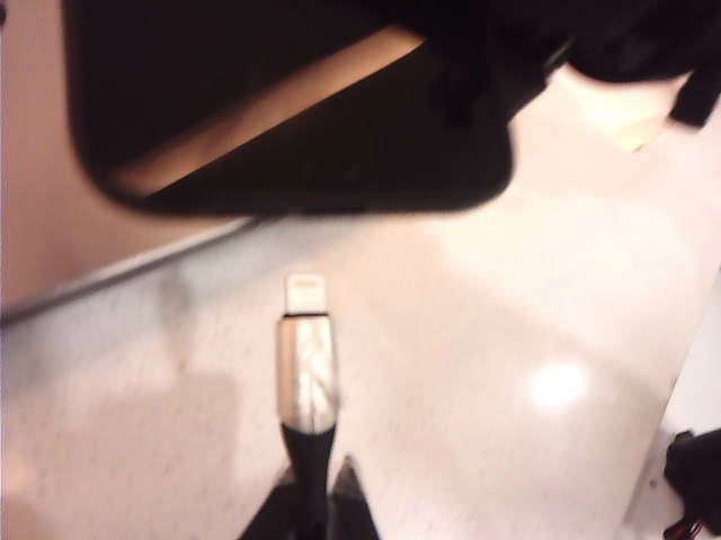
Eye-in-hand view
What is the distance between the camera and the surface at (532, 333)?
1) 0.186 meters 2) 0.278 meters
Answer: 2
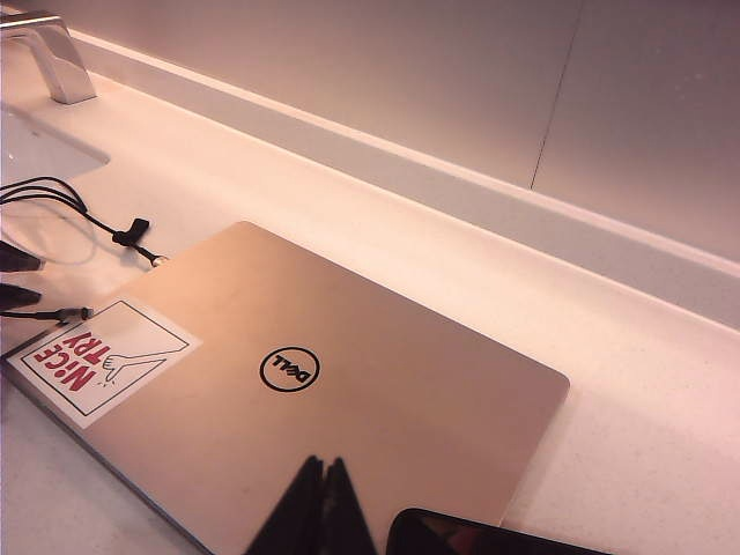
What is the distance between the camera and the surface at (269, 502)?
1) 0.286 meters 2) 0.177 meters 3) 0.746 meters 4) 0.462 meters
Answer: 1
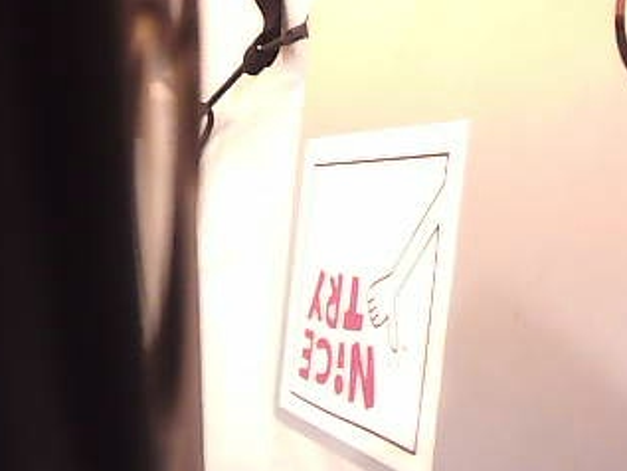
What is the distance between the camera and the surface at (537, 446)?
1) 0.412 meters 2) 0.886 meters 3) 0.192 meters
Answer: 3
